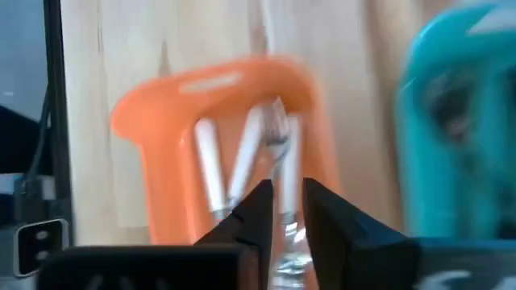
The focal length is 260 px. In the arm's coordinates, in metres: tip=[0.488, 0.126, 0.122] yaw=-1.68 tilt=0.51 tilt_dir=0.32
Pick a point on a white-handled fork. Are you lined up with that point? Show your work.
White-handled fork: at (284, 174)
Spot straight below the gripper: (307, 180)
Offset right in the picture ≈ -0.021 m
Offset up in the picture ≈ 0.006 m
Picture right, in the arm's axes = (cos(yaw), sin(yaw)) = (cos(-1.68), sin(-1.68)) = (-0.109, -0.994)
Picture up, in the arm's axes = (-sin(yaw), cos(yaw)) = (0.994, -0.109)
Move = offset right × picture right + offset up × picture up = -0.021 × (-0.109, -0.994) + 0.006 × (0.994, -0.109) = (0.008, 0.020) m
New position = tip + move = (0.488, 0.126) + (0.008, 0.020) = (0.496, 0.146) m
Length of the move = √(0.008² + 0.020²) = 0.022 m
Lined up (within 0.02 m)? 0.022 ≥ 0.02, so no
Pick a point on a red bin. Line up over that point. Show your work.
Red bin: at (153, 168)
Spot straight below the gripper: (307, 180)
Offset right in the picture ≈ -0.121 m
Offset up in the picture ≈ 0.010 m
Picture right, in the arm's axes = (cos(yaw), sin(yaw)) = (cos(-1.68), sin(-1.68)) = (-0.109, -0.994)
Picture up, in the arm's axes = (-sin(yaw), cos(yaw)) = (0.994, -0.109)
Move = offset right × picture right + offset up × picture up = -0.121 × (-0.109, -0.994) + 0.010 × (0.994, -0.109) = (0.023, 0.119) m
New position = tip + move = (0.488, 0.126) + (0.023, 0.119) = (0.511, 0.245) m
Length of the move = √(0.023² + 0.119²) = 0.121 m
Lined up to begin with (within 0.02 m)? 0.121 ≥ 0.02, so no
